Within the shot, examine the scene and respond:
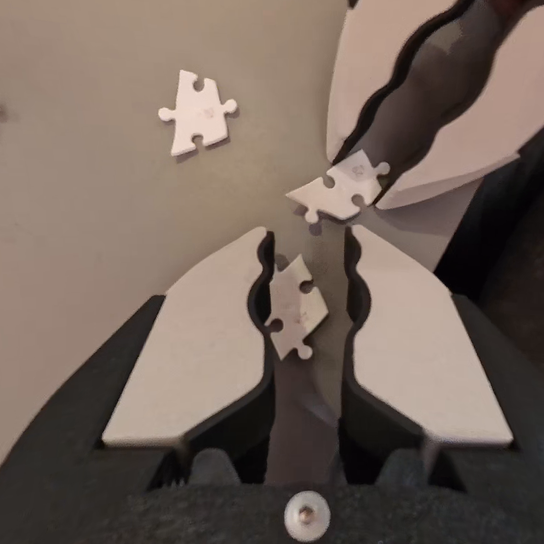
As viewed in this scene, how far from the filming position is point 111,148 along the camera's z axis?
0.173m

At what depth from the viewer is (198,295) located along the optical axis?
9.6 cm

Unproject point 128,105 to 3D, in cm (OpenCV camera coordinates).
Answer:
(-6.4, -7.7, 17.5)

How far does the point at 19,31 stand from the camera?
18.6 cm

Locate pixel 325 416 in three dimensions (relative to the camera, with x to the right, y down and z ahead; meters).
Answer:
(0.023, 0.057, 0.149)

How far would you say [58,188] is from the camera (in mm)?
174

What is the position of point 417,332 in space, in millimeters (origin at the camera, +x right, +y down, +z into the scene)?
(33, 13, 80)

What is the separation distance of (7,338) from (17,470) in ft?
0.405

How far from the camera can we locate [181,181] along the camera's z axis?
168mm

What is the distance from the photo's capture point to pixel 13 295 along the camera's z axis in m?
0.169

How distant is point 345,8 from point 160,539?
20.6 centimetres

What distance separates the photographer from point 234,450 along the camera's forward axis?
7.4 cm

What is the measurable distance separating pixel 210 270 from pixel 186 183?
2.99 inches

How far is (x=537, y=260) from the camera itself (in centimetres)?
19.1

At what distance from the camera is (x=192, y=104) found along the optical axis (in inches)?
6.67
